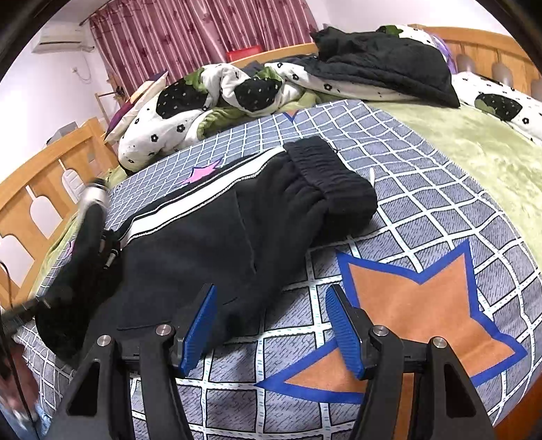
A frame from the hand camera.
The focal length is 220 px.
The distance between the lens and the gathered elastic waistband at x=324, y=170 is 20 centimetres.
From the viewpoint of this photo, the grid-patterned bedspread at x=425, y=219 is 17 centimetres away.
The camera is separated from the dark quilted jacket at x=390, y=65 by 44 centimetres.
